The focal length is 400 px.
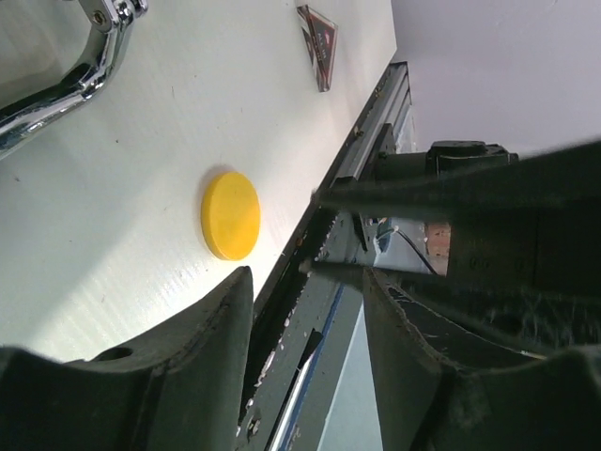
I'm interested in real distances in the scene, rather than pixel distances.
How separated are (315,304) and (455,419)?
0.934 ft

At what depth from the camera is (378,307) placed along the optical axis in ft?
0.36

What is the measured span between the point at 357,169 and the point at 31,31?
34.2 centimetres

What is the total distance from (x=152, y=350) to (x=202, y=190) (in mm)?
143

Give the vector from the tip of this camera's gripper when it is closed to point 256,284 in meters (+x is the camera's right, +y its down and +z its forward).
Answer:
(-0.030, 0.019, 0.109)

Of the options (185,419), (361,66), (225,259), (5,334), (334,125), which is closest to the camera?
(185,419)

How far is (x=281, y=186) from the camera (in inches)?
11.33

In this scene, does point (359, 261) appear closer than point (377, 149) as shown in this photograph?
Yes

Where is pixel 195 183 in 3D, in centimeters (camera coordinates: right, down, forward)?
(-5.3, -2.1, 20.5)

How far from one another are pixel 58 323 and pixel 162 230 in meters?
0.06

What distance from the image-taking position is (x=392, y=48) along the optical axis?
0.61 metres

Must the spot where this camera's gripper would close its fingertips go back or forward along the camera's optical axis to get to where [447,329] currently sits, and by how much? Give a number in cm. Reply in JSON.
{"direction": "back", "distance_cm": 6.3}

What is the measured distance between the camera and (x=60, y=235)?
0.462 feet

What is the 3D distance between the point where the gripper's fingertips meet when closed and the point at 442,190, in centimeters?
6.1

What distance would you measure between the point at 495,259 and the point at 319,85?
0.23 meters

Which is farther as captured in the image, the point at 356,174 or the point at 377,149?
the point at 377,149

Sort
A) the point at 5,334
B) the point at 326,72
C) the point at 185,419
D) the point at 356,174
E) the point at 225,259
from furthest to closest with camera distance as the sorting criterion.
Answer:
the point at 356,174 → the point at 326,72 → the point at 225,259 → the point at 5,334 → the point at 185,419

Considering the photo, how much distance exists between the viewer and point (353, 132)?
441 mm

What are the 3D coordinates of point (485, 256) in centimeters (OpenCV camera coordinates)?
(8.3, 1.4, 17.9)

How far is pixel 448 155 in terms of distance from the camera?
1.401 ft

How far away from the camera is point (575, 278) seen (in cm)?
14.0

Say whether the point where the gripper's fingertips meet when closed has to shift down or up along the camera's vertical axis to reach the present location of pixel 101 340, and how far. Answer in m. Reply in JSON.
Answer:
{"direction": "down", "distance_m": 0.026}

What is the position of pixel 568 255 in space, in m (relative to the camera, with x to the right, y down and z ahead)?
(0.099, 0.011, 0.144)

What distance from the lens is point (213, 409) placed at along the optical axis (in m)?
0.09

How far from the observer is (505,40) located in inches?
24.74

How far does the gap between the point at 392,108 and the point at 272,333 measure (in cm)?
43.1

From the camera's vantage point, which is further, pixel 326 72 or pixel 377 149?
pixel 377 149
